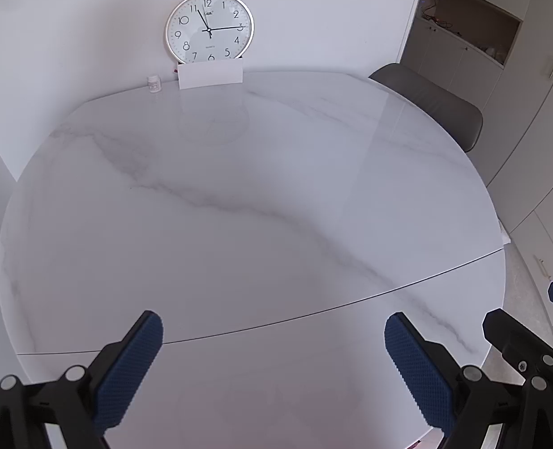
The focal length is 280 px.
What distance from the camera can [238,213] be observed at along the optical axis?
446 mm

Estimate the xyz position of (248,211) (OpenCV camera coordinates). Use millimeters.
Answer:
(-46, -22, 451)

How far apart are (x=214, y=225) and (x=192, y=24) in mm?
602

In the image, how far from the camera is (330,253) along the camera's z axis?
41.7 centimetres

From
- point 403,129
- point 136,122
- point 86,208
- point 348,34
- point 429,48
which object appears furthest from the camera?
point 429,48

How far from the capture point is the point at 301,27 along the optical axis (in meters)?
0.706

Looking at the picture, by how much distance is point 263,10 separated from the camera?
2.064 ft

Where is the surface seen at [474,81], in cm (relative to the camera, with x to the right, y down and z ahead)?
(147.0, -109.7, 145.9)

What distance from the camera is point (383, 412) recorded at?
278 mm

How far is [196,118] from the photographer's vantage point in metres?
0.606

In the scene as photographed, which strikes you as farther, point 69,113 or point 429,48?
point 429,48

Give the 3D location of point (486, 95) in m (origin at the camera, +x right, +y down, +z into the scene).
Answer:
(1.509, -0.963, 1.398)

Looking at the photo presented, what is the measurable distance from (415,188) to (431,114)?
19.02 inches

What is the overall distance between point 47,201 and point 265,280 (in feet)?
1.586

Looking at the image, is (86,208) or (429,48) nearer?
(86,208)

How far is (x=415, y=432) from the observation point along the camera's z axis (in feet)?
0.847

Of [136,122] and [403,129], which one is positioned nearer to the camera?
[136,122]

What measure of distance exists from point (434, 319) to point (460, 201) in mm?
318

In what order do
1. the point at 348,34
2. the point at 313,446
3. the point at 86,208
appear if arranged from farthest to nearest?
the point at 348,34, the point at 86,208, the point at 313,446

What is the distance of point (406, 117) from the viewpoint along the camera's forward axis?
0.722m

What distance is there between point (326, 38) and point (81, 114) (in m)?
0.806

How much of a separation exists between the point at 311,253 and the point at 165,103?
559 mm

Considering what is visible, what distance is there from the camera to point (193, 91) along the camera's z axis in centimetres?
69.2
